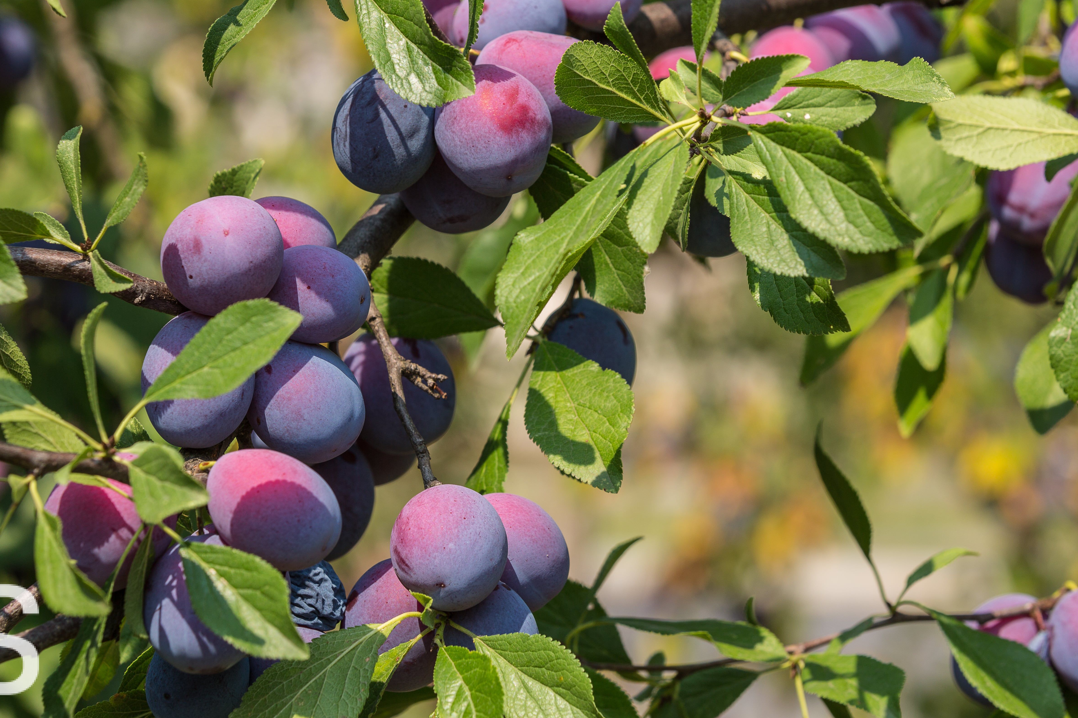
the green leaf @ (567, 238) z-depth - 0.405 m
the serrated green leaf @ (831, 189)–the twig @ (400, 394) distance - 0.154 m
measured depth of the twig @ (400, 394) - 0.433 m
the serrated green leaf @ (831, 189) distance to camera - 0.388 m
